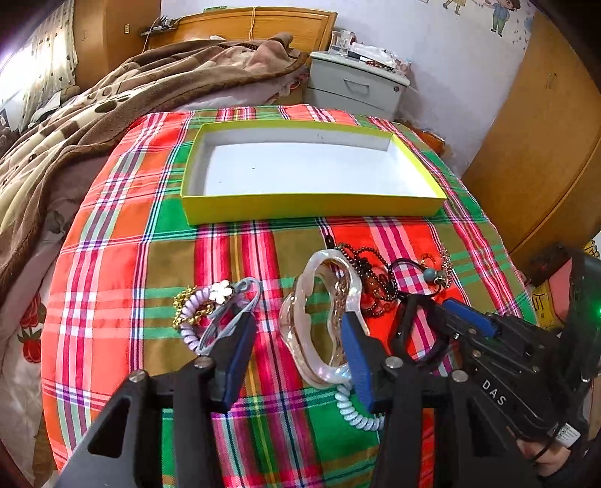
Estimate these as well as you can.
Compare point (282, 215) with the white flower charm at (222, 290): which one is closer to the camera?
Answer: the white flower charm at (222, 290)
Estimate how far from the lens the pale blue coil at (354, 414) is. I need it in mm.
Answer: around 119 millimetres
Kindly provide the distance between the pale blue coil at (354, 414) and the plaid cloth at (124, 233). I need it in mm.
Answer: around 242 millimetres
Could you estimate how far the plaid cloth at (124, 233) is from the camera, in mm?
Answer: around 175 millimetres
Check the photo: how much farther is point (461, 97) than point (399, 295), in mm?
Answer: around 637 millimetres
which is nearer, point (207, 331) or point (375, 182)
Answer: point (207, 331)
